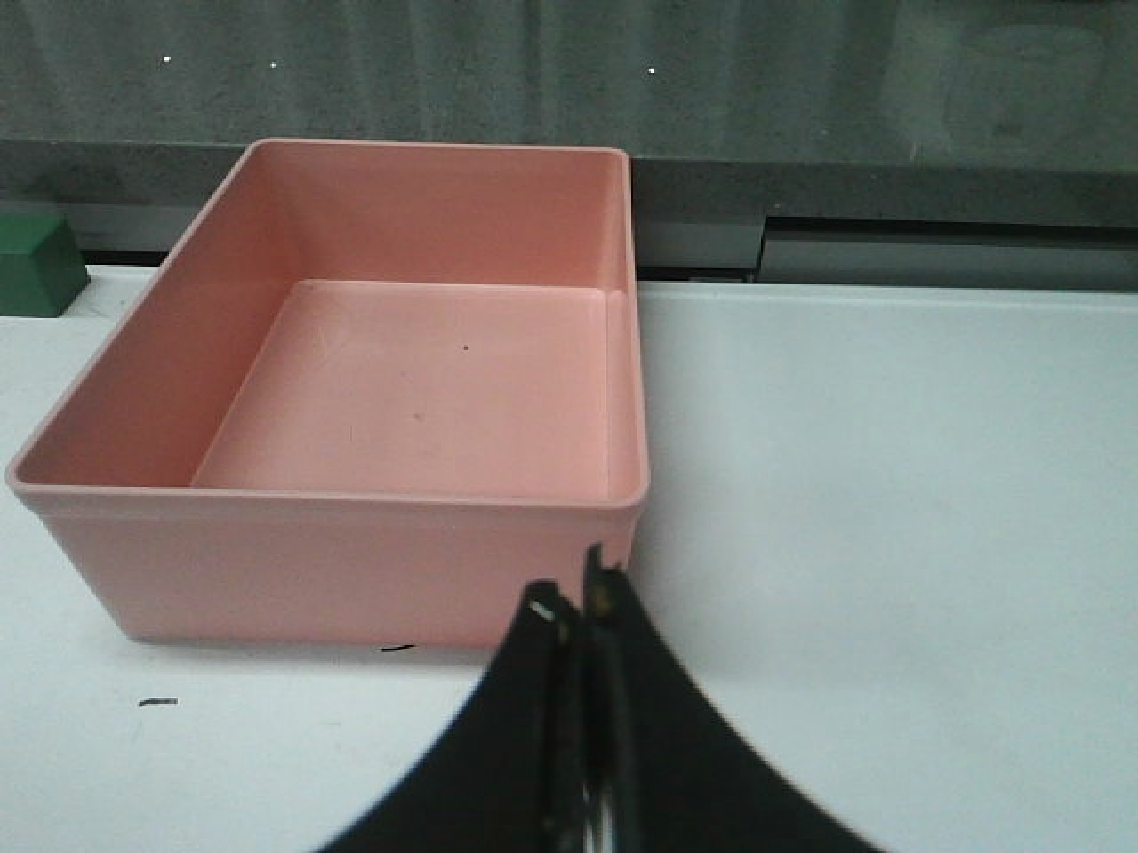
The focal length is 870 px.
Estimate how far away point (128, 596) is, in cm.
36.1
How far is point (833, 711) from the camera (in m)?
0.367
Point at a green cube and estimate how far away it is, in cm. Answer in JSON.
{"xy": [41, 262], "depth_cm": 56.2}
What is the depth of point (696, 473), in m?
0.474
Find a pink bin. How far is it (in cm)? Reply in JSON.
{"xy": [361, 416], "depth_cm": 50.1}
